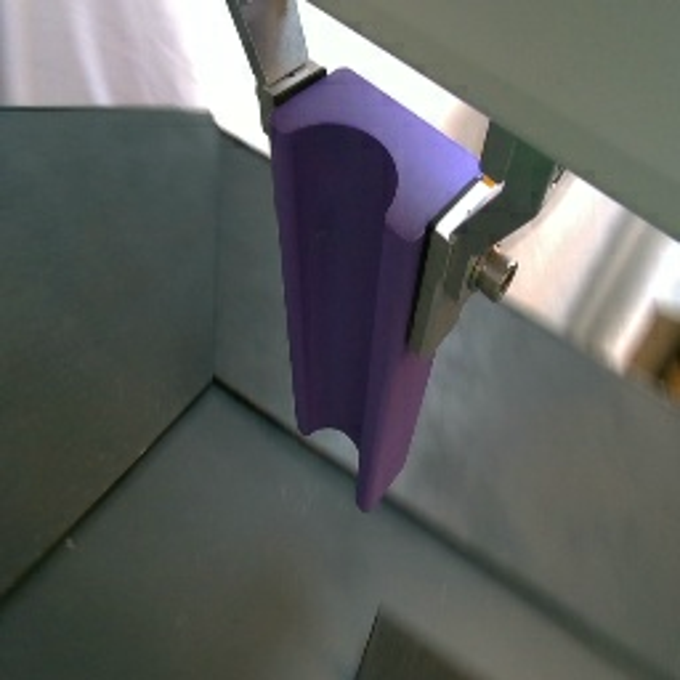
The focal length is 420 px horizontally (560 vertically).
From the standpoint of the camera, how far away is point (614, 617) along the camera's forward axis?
0.388 m

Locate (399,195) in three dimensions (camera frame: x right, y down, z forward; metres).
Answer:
(0.020, -0.032, 0.121)

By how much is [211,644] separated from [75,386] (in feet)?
0.536

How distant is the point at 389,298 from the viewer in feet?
0.413

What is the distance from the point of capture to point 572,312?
52.1cm

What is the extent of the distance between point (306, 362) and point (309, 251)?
0.050m

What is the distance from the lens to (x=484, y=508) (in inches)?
15.94

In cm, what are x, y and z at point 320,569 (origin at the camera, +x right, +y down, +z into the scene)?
(-1.0, 13.8, 33.5)

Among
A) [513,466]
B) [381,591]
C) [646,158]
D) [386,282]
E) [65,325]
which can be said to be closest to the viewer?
[646,158]

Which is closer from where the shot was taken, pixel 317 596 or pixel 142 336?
pixel 317 596

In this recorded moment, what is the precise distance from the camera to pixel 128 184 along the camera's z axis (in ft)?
1.191

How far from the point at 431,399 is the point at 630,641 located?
9.66 inches

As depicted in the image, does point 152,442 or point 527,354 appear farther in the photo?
point 527,354

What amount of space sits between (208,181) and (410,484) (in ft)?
1.070

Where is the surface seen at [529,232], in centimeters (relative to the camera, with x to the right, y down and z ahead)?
(24.9, -10.4, 52.1)

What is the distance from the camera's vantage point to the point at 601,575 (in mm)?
396

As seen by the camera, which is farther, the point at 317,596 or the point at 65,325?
the point at 317,596

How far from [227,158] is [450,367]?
1.021 feet

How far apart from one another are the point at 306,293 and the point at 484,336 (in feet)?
1.058

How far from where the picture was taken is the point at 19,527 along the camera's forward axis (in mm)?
250

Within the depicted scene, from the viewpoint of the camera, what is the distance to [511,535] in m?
0.401

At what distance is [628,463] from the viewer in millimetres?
422

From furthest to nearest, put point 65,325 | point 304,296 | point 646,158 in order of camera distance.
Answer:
point 65,325
point 304,296
point 646,158
